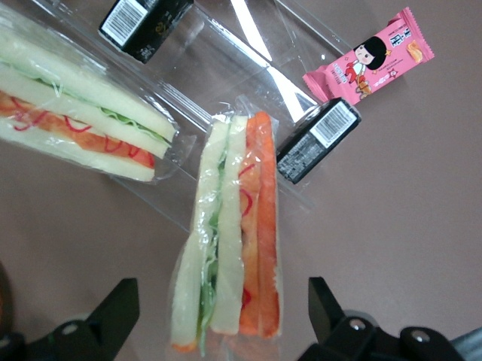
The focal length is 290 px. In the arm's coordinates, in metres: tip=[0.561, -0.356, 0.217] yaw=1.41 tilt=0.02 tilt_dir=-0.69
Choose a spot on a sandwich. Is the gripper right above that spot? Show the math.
Sandwich: at (230, 237)
Going straight down, the gripper lands at: (226, 280)
Error right in the picture: about 0.003 m
Error up in the picture: about 0.024 m
Picture right, in the arm's axes = (cos(yaw), sin(yaw)) = (cos(1.41), sin(1.41)) = (0.160, 0.987)
Picture up, in the arm's axes = (-sin(yaw), cos(yaw)) = (-0.987, 0.160)
Move = error right * picture right + error up * picture up = 0.003 * (0.160, 0.987) + 0.024 * (-0.987, 0.160) = (-0.023, 0.007) m
Goal = tip + move = (0.561, -0.356) + (-0.023, 0.007) = (0.538, -0.349) m
Length of the move = sqrt((-0.023)^2 + 0.007^2) = 0.024 m
Lined up (within 0.02 m)? 0.024 >= 0.02, so no
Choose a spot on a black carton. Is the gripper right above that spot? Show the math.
Black carton: at (318, 140)
Going straight down, the gripper lands at: (226, 280)
Error right in the picture: about 0.067 m
Error up in the picture: about 0.073 m
Picture right, in the arm's axes = (cos(yaw), sin(yaw)) = (cos(1.41), sin(1.41)) = (0.160, 0.987)
Picture up, in the arm's axes = (-sin(yaw), cos(yaw)) = (-0.987, 0.160)
Move = error right * picture right + error up * picture up = 0.067 * (0.160, 0.987) + 0.073 * (-0.987, 0.160) = (-0.061, 0.078) m
Goal = tip + move = (0.561, -0.356) + (-0.061, 0.078) = (0.500, -0.278) m
Length of the move = sqrt((-0.061)^2 + 0.078^2) = 0.099 m
Lined up (within 0.02 m)? 0.099 >= 0.02, so no
